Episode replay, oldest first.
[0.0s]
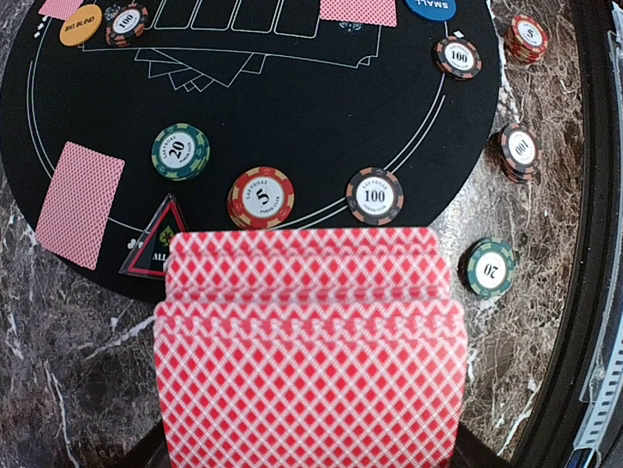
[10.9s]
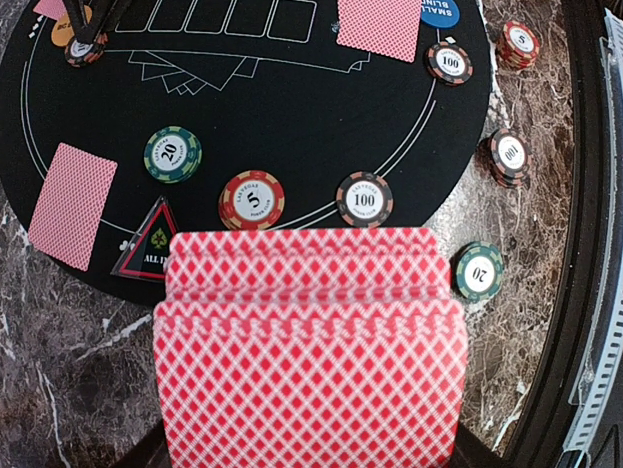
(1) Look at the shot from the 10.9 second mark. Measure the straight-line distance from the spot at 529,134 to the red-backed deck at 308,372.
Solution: 11.4 in
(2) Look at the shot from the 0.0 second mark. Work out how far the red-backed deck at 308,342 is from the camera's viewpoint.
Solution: 2.4 in
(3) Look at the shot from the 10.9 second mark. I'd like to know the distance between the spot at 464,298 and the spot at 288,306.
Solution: 8.5 in
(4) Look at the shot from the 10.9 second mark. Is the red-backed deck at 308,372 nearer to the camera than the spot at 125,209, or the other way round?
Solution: the red-backed deck at 308,372
